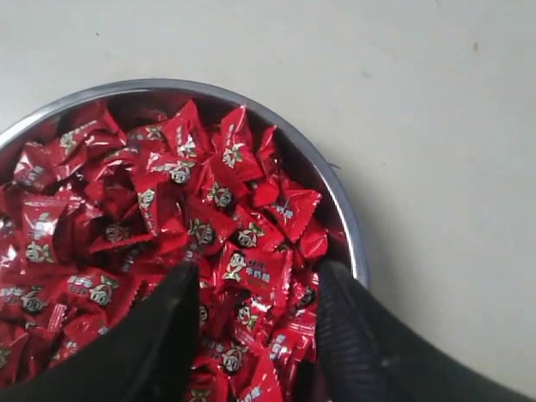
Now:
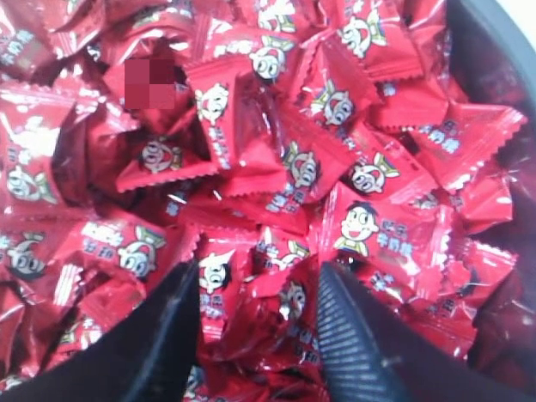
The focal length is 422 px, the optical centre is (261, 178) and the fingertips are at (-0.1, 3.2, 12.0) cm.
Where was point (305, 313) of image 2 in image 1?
[208, 325]
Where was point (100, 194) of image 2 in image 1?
[79, 260]
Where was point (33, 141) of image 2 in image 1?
[43, 226]
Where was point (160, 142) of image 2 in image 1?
[117, 224]
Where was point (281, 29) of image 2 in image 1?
[189, 156]
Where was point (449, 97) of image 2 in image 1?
[282, 187]
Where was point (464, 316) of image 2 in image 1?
[306, 316]
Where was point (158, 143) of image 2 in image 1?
[116, 225]
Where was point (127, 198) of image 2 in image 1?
[96, 261]
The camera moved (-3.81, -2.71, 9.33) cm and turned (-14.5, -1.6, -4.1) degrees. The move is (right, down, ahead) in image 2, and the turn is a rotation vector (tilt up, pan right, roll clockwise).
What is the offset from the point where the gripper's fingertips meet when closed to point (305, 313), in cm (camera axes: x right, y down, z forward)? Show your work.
Same point in image 1: (208, 325)
Lens distortion: small
Without the rotation = (208, 325) rotated by (14.5, 1.6, 4.1) degrees = (216, 209)
Parallax in y = 209 - 313 = -104 px
Pixels from centre = 209 - 178 = 31 px
Depth = (focal length × move down - pixels from centre × move ahead) / parallax = (422 × (-2.71) - 31 × 9.33) / (-104) = (-1143.62 - 289.23) / (-104) = -1432.85 / (-104) = 13.8 cm
Right of the camera = (x - centre x) × depth / focal length = (305 - 261) × 13.8 / 422 = 1.4 cm
Down from the camera = (y - centre y) × depth / focal length = (313 - 178) × 13.8 / 422 = 4.4 cm
Offset = (right, down, depth) - fingertips = (1.4, 4.4, 13.8) - (-0.1, 3.2, 12.0) = (1.5, 1.2, 1.8) cm
Would closing now pinch that exact spot? maybe
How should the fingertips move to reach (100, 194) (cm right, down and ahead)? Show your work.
Same point in image 1: (79, 260)
Lens distortion: small
Without the rotation = (79, 260) rotated by (14.5, 1.6, 4.1) degrees = (94, 139)
Parallax in y = 139 - 194 = -55 px
Pixels from centre = 139 - 178 = -39 px
Depth = (focal length × move down - pixels from centre × move ahead) / parallax = (422 × (-2.71) - (-39) × 9.33) / (-55) = (-1143.62 - (-363.87)) / (-55) = -779.75 / (-55) = 14.2 cm
Right of the camera = (x - centre x) × depth / focal length = (100 - 261) × 14.2 / 422 = -5.4 cm
Down from the camera = (y - centre y) × depth / focal length = (194 - 178) × 14.2 / 422 = 0.5 cm
Offset = (right, down, depth) - fingertips = (-5.4, 0.5, 14.2) - (-0.1, 3.2, 12.0) = (-5.3, -2.7, 2.2) cm
Would closing now pinch that exact spot? no
